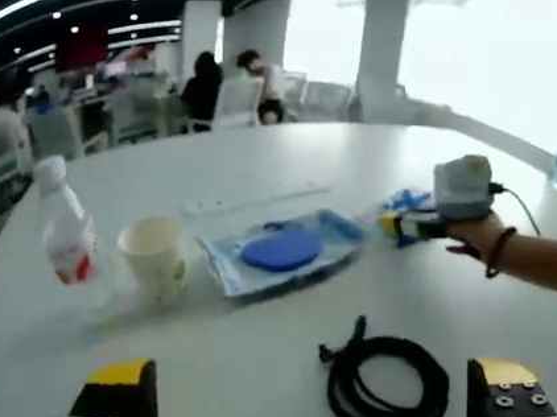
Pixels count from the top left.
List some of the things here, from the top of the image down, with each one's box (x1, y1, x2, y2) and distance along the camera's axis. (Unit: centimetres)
white chair: [282, 73, 308, 121]; 264.6 cm
white chair: [187, 77, 264, 132]; 191.7 cm
white chair: [356, 78, 413, 125]; 137.2 cm
white chair: [300, 82, 354, 123]; 246.6 cm
white chair: [108, 83, 160, 145]; 211.2 cm
paper cup: [117, 216, 187, 304]; 25.6 cm
dark bracelet: [486, 227, 517, 278]; 27.7 cm
blue oval object: [240, 228, 322, 273]; 35.4 cm

